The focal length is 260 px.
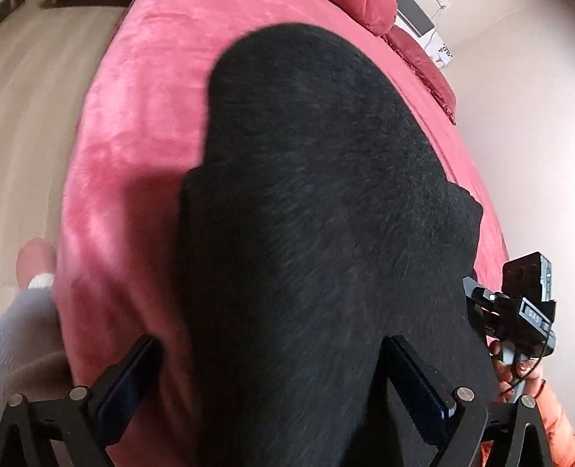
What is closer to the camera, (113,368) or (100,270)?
(113,368)

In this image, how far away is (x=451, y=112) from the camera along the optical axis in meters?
1.17

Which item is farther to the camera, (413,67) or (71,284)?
(413,67)

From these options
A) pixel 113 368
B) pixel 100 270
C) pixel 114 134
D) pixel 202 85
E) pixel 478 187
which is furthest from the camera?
pixel 478 187

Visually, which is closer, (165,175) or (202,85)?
(165,175)

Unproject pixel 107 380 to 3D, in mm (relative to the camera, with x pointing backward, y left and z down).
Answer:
(-60, 58, 46)

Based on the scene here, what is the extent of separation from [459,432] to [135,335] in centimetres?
11.9

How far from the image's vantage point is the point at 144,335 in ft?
0.28

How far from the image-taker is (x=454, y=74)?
181.3 cm

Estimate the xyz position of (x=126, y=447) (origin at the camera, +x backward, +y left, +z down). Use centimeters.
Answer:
(-6.6, 6.6, 8.7)

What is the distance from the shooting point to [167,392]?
0.09m

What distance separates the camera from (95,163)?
10.5cm

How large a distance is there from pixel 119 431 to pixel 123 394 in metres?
0.01

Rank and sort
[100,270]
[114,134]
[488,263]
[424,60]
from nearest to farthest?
[100,270] → [114,134] → [488,263] → [424,60]

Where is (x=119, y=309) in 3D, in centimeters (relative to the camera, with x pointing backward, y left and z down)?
(-9.0, 6.9, 3.0)

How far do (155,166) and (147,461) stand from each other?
0.463 feet

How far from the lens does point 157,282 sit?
4.05 inches

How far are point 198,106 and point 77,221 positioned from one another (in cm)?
10.2

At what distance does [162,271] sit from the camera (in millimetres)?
106

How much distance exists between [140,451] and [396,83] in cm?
69.4

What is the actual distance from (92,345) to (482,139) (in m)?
2.54

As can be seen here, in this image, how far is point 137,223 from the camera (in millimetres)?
107

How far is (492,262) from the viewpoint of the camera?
0.61 meters
